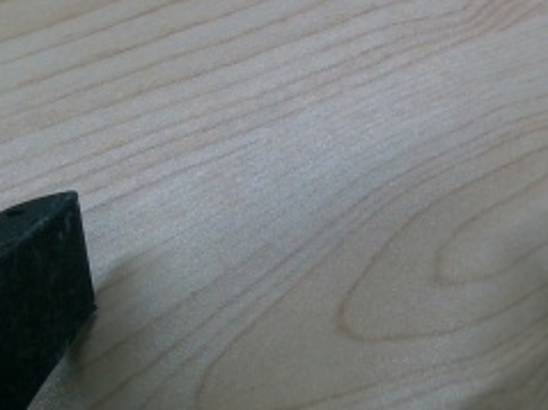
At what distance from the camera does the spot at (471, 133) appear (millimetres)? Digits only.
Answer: 111
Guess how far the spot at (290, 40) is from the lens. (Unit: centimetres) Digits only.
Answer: 12.3
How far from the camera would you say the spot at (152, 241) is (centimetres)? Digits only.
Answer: 10.2
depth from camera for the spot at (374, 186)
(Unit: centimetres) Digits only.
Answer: 10.6
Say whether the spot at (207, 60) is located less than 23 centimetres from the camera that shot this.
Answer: Yep.
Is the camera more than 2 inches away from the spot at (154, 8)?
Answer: Yep.
